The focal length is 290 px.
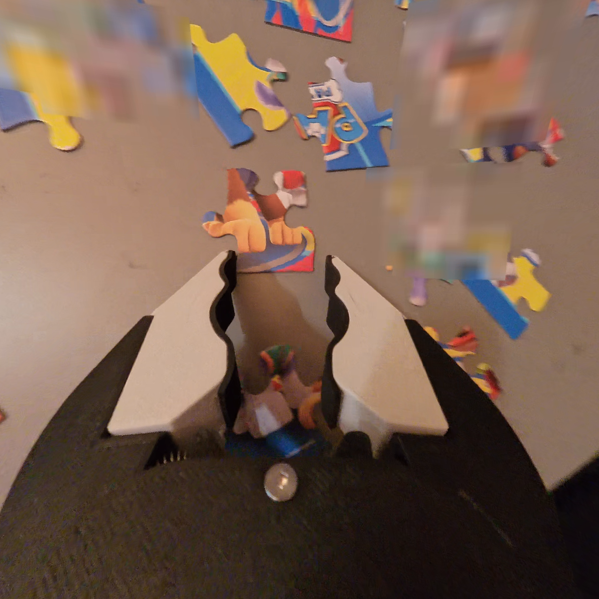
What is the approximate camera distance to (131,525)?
0.149 ft

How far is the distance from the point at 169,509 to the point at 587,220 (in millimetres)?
297

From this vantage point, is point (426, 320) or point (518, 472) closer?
point (518, 472)

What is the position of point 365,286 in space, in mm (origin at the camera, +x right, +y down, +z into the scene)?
(25, -5, 110)

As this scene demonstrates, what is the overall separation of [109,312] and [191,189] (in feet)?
0.245

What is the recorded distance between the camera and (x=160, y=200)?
144 mm

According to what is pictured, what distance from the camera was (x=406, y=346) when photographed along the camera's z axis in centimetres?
8.5

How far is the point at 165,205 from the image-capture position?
144 mm

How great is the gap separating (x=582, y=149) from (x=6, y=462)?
1.293 ft

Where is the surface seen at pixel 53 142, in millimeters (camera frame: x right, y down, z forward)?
(-122, -78, 133)

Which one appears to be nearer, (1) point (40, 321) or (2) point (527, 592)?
(2) point (527, 592)

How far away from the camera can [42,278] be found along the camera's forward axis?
12.8 centimetres

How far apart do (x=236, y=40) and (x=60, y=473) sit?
216 mm

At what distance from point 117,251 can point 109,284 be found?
16 millimetres

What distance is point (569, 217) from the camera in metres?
0.211

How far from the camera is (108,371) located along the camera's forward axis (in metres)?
0.073

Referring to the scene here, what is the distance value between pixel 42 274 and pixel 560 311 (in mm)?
304

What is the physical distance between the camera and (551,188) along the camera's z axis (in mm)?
209

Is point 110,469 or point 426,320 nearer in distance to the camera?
point 110,469

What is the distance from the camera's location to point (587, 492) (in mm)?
197

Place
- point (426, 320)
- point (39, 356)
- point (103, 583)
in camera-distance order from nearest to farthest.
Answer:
point (103, 583), point (39, 356), point (426, 320)

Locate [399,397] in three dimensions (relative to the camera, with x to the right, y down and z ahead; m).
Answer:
(0.024, 0.023, 0.072)

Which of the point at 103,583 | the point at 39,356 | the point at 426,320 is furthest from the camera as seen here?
the point at 426,320
